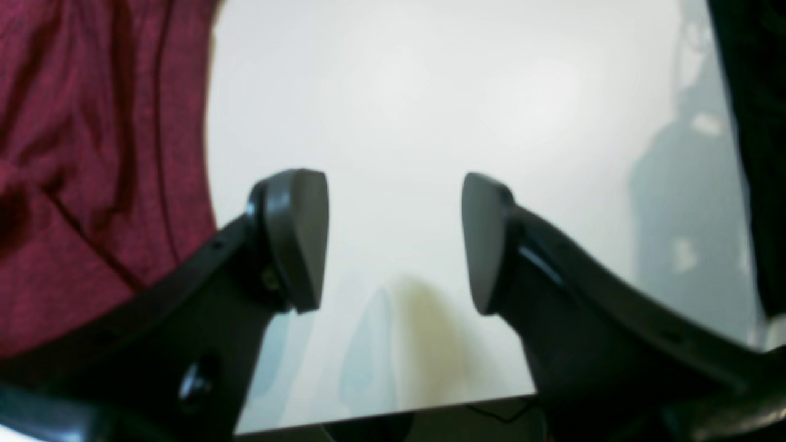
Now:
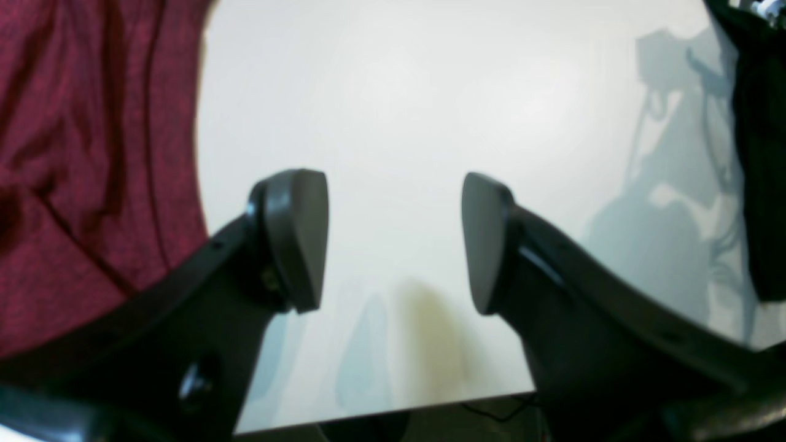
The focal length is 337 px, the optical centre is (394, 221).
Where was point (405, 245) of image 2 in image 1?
[414, 245]
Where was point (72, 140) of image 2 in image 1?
[80, 137]
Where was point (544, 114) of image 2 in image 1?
[554, 114]
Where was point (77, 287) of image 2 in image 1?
[86, 285]
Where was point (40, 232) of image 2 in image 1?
[49, 229]
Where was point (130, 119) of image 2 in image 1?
[139, 116]
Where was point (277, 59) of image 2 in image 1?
[288, 56]
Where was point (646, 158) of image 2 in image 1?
[654, 159]
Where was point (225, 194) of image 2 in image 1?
[233, 192]
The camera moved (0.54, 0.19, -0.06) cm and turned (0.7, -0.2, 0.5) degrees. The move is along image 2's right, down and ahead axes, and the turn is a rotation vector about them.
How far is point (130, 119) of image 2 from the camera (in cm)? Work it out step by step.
Match in image 1: (139, 116)
Lens distortion: small
Corrected for the turn = (139, 116) rotated by (-0.7, 0.2, -0.5) degrees = (141, 123)
Parallax in x = 141 - 130 = 11 px
Pixels from centre = 141 - 394 = -253 px
Depth = (focal length · move right - pixels from centre · move ahead) / parallax = (337 · 0.54 - (-253) · (-0.06)) / 11 = (181.98 - 15.18) / 11 = 166.8 / 11 = 15.2 cm
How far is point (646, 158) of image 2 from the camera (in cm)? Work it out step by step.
Match in image 1: (654, 159)
Lens distortion: small
Corrected for the turn = (654, 159) rotated by (-0.7, 0.2, -0.5) degrees = (655, 161)
Parallax in x = 655 - 646 = 9 px, too small to triangulate
Estimated depth ≈ 22.5 cm
